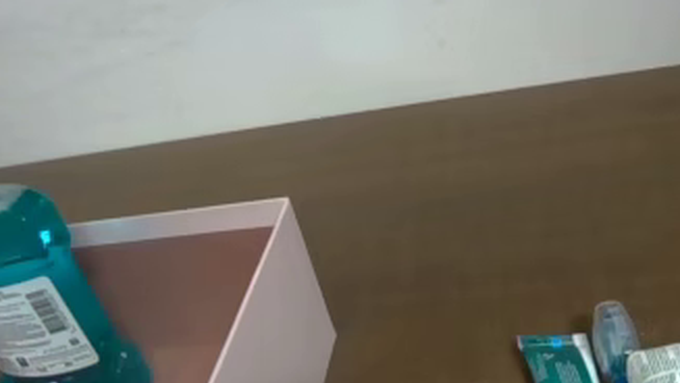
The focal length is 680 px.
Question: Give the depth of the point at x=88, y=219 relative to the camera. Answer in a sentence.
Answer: The point at x=88, y=219 is at a depth of 594 millimeters.

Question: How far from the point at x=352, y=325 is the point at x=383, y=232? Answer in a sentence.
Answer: The 3D distance between the point at x=383, y=232 and the point at x=352, y=325 comes to 93 millimeters.

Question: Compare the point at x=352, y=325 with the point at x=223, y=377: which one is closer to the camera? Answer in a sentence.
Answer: Comparing the point at x=352, y=325 with the point at x=223, y=377, the nearer to the camera is the point at x=223, y=377.

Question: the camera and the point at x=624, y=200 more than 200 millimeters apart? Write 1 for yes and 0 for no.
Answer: 1

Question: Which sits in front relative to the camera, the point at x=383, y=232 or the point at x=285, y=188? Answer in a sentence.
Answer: Checking the point at x=383, y=232 against the point at x=285, y=188, the one with less depth is the point at x=383, y=232.

